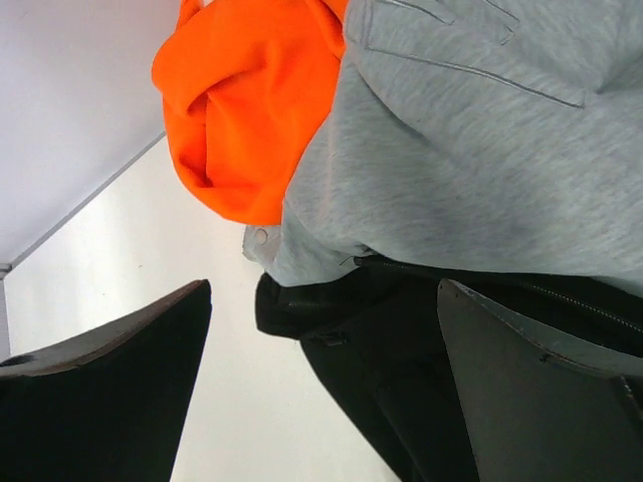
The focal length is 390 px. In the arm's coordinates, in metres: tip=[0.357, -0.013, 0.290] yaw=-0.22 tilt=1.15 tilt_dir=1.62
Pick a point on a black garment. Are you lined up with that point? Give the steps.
Black garment: pixel (402, 382)
Where the gripper would land, going straight down: (468, 306)
Offset right in the picture ≈ -0.021 m
Offset up in the picture ≈ -0.054 m
Picture right, in the arm's axes = (cos(yaw), sin(yaw)) = (cos(-0.22), sin(-0.22)) = (0.976, -0.218)
Picture up, in the arm's axes = (-sin(yaw), cos(yaw)) = (0.218, 0.976)
Move = offset right × picture right + offset up × picture up = -0.021 × (0.976, -0.218) + (-0.054) × (0.218, 0.976) = (-0.032, -0.048) m
New position = tip + move = (0.357, -0.013) + (-0.032, -0.048) = (0.325, -0.061) m
Distance to move = √((-0.032)² + (-0.048)²) = 0.058 m
Lined up (within 0.02 m)? 0.058 ≥ 0.02, so no
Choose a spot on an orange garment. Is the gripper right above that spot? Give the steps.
Orange garment: pixel (250, 110)
Where the gripper would land, going straight down: (468, 306)
Offset right in the picture ≈ -0.151 m
Offset up in the picture ≈ 0.176 m
Picture right, in the arm's axes = (cos(yaw), sin(yaw)) = (cos(-0.22), sin(-0.22)) = (0.976, -0.218)
Picture up, in the arm's axes = (-sin(yaw), cos(yaw)) = (0.218, 0.976)
Move = offset right × picture right + offset up × picture up = -0.151 × (0.976, -0.218) + 0.176 × (0.218, 0.976) = (-0.109, 0.205) m
New position = tip + move = (0.357, -0.013) + (-0.109, 0.205) = (0.248, 0.192) m
Distance to move = √((-0.109)² + 0.205²) = 0.232 m
Lined up (within 0.02 m)? 0.232 ≥ 0.02, so no
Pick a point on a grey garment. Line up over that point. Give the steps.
Grey garment: pixel (452, 151)
Where the gripper would land, going straight down: (468, 306)
Offset right in the picture ≈ 0.041 m (as if seen from straight overhead; perspective puts the point's pixel left of the landing spot)
Offset up in the picture ≈ 0.064 m
Picture right, in the arm's axes = (cos(yaw), sin(yaw)) = (cos(-0.22), sin(-0.22)) = (0.976, -0.218)
Picture up, in the arm's axes = (-sin(yaw), cos(yaw)) = (0.218, 0.976)
Move = offset right × picture right + offset up × picture up = 0.041 × (0.976, -0.218) + 0.064 × (0.218, 0.976) = (0.054, 0.054) m
New position = tip + move = (0.357, -0.013) + (0.054, 0.054) = (0.411, 0.041) m
Distance to move = √(0.054² + 0.054²) = 0.076 m
Lined up already (within 0.02 m)? 0.076 ≥ 0.02, so no
